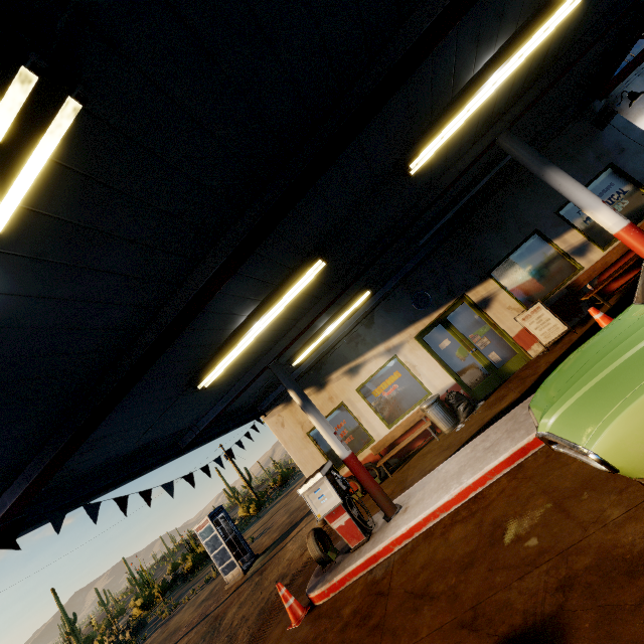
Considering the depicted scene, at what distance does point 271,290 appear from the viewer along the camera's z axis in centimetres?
478

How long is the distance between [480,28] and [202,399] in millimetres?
6962

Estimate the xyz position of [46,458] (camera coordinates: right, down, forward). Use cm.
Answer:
(-324, 161, 379)

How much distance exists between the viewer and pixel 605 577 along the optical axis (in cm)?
259

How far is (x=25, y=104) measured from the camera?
1.40m

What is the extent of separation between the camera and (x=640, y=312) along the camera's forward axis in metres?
3.57

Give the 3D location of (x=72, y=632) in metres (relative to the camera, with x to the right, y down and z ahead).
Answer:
(-38.41, 47.87, 49.66)

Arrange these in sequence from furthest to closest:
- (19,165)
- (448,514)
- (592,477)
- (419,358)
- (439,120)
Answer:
(419,358) > (448,514) > (439,120) > (592,477) > (19,165)

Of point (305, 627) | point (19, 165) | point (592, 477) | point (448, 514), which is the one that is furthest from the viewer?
point (305, 627)

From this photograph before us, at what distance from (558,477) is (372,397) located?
6.38 metres

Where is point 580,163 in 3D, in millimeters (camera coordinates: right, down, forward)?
(6876, -4222, 8578)

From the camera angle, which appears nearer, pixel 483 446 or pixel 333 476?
pixel 483 446

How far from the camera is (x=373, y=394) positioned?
33.5ft

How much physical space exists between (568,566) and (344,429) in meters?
7.82

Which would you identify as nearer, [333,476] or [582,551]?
[582,551]

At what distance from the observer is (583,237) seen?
8.52 meters

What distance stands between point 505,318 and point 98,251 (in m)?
9.54

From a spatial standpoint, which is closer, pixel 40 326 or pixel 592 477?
pixel 40 326

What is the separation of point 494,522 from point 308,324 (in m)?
4.45

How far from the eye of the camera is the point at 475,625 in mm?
3100

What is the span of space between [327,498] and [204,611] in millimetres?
11157

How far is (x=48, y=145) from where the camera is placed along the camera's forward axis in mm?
1487

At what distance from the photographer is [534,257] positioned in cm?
890
